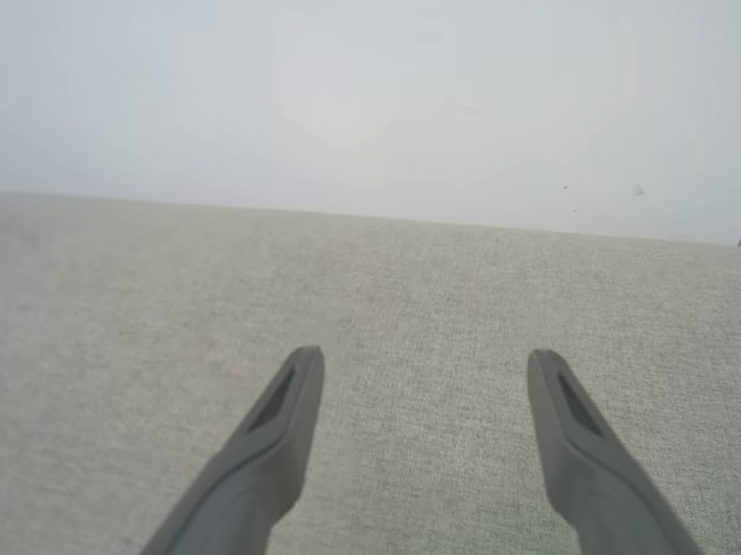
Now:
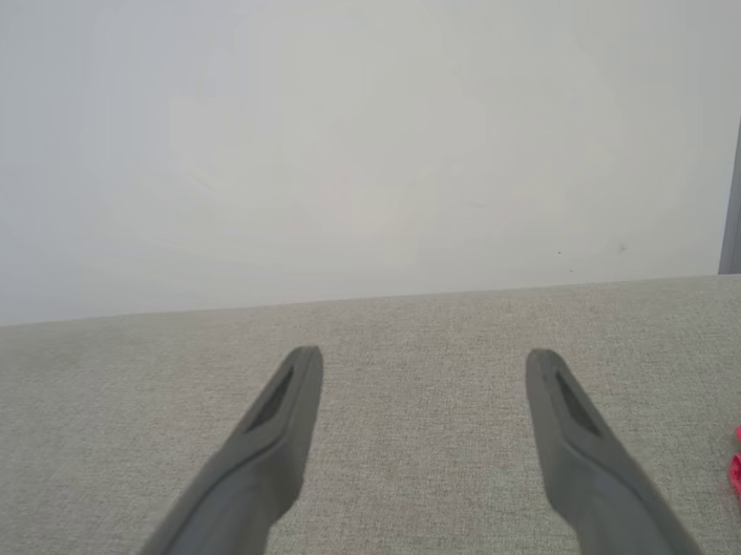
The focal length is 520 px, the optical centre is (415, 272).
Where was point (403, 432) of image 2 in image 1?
[328, 424]
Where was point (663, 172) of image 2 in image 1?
[705, 107]
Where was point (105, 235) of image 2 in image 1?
[25, 89]
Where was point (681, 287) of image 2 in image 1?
[709, 263]
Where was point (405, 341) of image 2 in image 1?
[356, 287]
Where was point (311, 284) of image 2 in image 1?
[268, 181]
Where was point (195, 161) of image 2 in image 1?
[132, 8]
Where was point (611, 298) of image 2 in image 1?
[621, 264]
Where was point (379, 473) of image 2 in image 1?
hidden
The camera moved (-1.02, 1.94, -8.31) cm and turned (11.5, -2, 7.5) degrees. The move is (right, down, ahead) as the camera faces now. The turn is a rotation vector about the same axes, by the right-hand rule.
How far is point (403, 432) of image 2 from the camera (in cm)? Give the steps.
Match in image 1: (328, 424)
Lens distortion: small
Without the rotation = (328, 424) rotated by (-11.5, 2, -7.5) degrees = (369, 555)
Parallax in y = 555 - 432 = 123 px
Pixels from centre = 555 - 272 = 283 px
Depth = (focal length * move down - pixels from centre * move ahead) / parallax = (520 * 1.94 - 283 * (-8.31)) / 123 = (1008.8 - (-2351.73)) / 123 = 3360.53 / 123 = 27.3 cm
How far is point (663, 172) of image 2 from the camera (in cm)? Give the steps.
Match in image 1: (705, 107)
Lens distortion: small
Without the rotation = (705, 107) rotated by (-11.5, 2, -7.5) degrees = (698, 178)
Parallax in x = 698 - 663 = 35 px
Pixels from centre = 698 - 415 = 283 px
Depth = (focal length * move right - pixels from centre * move ahead) / parallax = (520 * (-1.02) - 283 * (-8.31)) / 35 = (-530.4 - (-2351.73)) / 35 = 1821.33 / 35 = 52.0 cm
